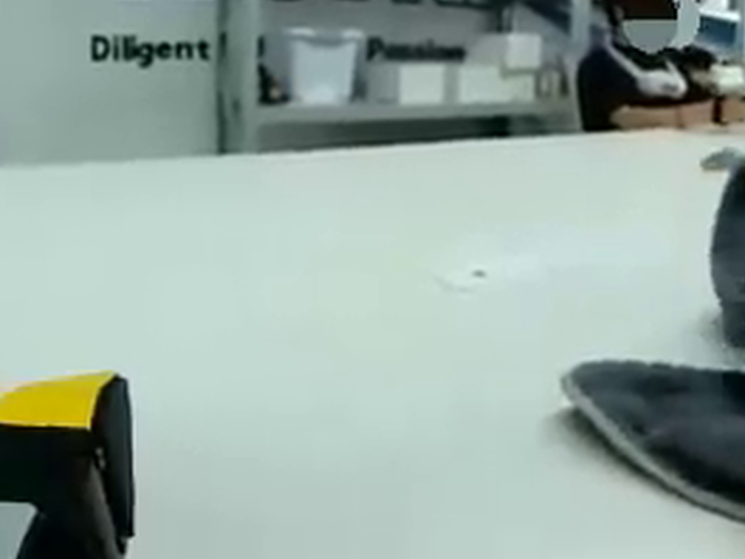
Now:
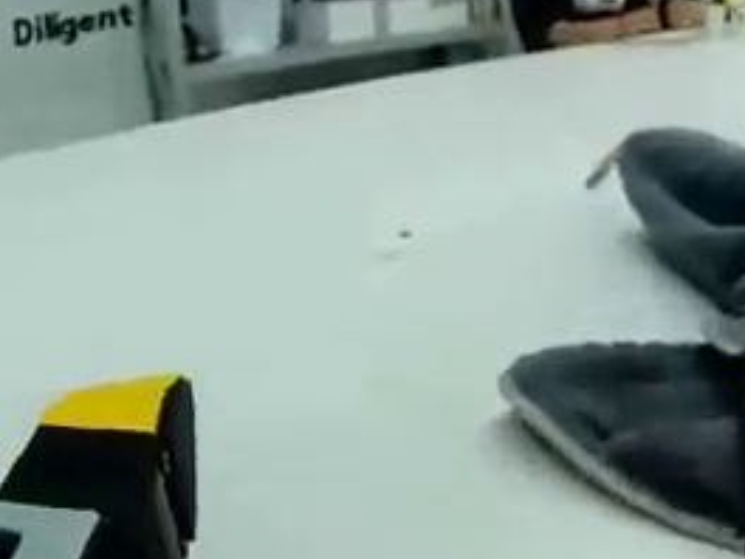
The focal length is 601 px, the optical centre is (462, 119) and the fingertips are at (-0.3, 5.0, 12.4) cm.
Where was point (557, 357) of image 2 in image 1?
[611, 368]
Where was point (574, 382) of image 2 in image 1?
[628, 389]
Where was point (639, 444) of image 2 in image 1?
[681, 447]
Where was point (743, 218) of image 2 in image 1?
out of view
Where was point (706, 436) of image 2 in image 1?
[739, 444]
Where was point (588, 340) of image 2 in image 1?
[632, 359]
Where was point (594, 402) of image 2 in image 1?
[644, 408]
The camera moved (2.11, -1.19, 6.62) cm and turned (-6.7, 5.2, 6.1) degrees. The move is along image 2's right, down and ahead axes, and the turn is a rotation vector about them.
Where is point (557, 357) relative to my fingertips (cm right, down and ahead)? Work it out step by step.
Match in image 1: (611, 368)
Lens distortion: too large to triangulate
Estimated depth ≈ 22.1 cm
Right of the camera ≈ 3.7 cm
Down from the camera ≈ 9.3 cm
Offset = (right, down, depth) − fingertips = (3.7, 9.3, 22.1) − (-0.3, 5.0, 12.4) = (4.0, 4.3, 9.7) cm
Between the fingers? no
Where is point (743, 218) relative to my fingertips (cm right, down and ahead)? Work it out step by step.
Match in image 1: out of view, so can't triangulate
Estimated depth ≈ 30.2 cm
Right of the camera ≈ 15.5 cm
Down from the camera ≈ 5.4 cm
Offset = (right, down, depth) − fingertips = (15.5, 5.4, 30.2) − (-0.3, 5.0, 12.4) = (15.8, 0.4, 17.8) cm
Between the fingers? no
